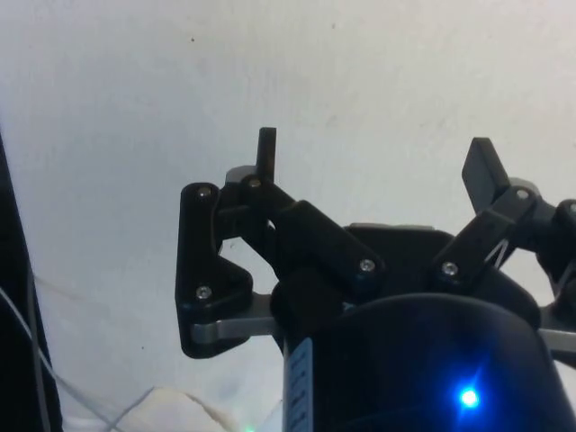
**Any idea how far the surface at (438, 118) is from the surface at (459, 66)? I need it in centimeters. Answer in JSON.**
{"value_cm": 5}

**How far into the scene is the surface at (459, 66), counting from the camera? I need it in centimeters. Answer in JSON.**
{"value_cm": 46}

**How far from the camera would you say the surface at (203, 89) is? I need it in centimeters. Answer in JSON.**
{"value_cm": 48}

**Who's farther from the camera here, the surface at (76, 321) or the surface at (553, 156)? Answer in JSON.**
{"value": "surface at (76, 321)"}

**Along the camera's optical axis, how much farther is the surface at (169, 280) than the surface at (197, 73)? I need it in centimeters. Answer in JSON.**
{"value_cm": 15}

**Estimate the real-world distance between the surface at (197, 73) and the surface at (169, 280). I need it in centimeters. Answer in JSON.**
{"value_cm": 25}

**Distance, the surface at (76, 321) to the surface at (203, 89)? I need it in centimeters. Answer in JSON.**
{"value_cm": 35}

